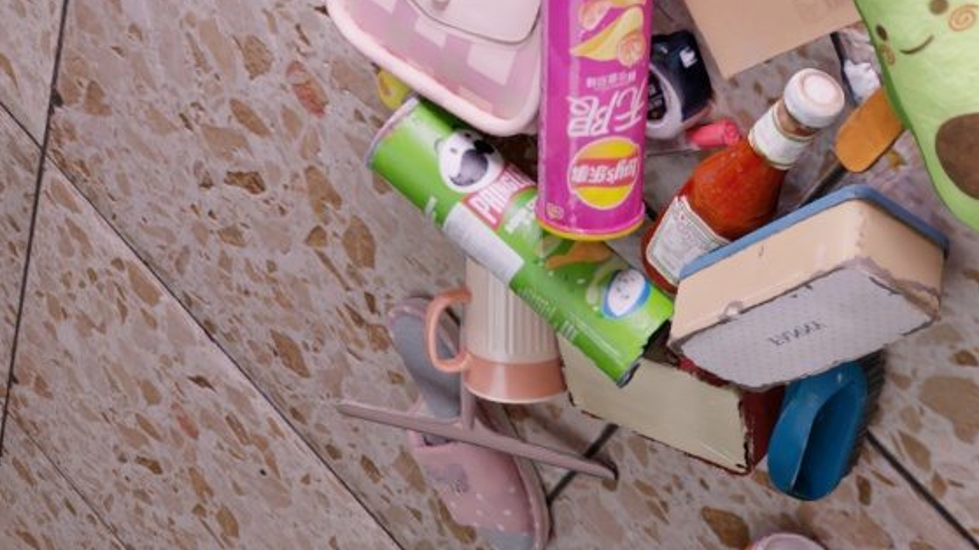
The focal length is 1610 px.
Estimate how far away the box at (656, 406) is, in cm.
114.7
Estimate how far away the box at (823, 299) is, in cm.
97.7
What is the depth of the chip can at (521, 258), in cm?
109.5
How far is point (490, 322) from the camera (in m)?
1.163
